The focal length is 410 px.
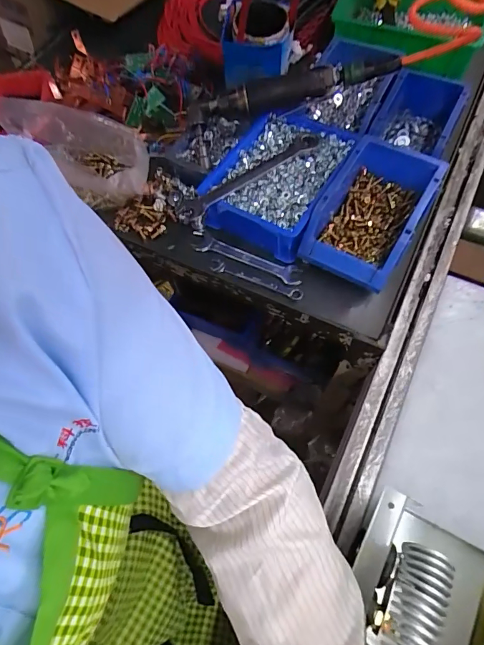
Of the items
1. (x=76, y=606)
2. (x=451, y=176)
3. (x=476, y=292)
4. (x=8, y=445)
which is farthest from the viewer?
(x=451, y=176)

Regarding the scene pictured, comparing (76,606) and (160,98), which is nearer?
(76,606)

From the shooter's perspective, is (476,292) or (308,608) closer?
(308,608)

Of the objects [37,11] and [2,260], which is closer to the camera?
[2,260]

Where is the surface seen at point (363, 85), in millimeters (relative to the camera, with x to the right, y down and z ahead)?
(175, -343, 588)

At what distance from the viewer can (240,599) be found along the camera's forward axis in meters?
0.277

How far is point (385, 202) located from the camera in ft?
1.778

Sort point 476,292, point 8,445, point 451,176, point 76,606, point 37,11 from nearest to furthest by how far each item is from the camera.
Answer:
point 8,445
point 76,606
point 476,292
point 451,176
point 37,11

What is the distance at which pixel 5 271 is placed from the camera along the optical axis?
17.8cm

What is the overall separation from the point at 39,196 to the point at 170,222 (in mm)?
387

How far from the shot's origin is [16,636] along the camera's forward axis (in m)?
0.235

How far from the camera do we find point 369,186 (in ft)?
1.778

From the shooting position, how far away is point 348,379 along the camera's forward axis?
0.595 metres

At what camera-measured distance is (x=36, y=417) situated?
0.203 meters

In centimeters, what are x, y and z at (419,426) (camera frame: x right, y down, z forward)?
(19.6, 11.5, 45.0)

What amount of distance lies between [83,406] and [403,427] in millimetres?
357

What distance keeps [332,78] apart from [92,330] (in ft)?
1.598

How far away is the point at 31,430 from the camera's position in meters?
0.204

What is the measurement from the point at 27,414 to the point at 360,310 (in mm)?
399

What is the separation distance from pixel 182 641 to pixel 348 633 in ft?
1.112

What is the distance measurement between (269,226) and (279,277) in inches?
2.70

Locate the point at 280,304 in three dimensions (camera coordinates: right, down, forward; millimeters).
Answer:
(48, -23, 507)

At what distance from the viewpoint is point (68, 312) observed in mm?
195
